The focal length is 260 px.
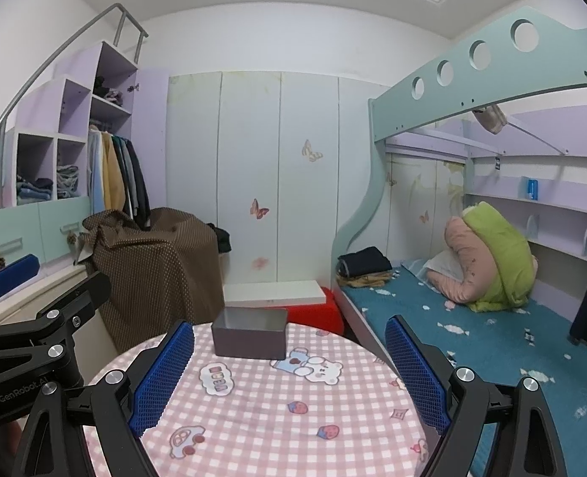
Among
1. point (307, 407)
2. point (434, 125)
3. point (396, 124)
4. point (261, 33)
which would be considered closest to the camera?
point (307, 407)

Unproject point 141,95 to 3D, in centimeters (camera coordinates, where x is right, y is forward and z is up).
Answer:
(-102.3, 136.9, 100.3)

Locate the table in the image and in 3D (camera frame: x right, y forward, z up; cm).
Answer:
(275, 429), at (-2.4, 29.5, -26.8)

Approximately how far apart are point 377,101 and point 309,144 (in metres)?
0.569

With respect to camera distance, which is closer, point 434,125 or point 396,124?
point 396,124

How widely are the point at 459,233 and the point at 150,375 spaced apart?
5.569ft

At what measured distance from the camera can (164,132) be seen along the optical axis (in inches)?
58.46

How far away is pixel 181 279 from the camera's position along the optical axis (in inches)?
36.98

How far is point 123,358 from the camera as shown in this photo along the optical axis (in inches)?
16.43

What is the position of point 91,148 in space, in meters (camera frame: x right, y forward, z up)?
(-1.019, 0.972, 0.479)

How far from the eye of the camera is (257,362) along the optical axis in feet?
1.505

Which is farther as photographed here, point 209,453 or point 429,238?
point 429,238

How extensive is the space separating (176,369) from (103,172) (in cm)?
137.4

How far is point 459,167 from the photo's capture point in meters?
1.828

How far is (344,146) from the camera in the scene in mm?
1712

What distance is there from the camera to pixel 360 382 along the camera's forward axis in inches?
15.44

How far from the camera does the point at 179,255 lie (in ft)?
3.118

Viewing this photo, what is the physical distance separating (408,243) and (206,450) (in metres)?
1.951
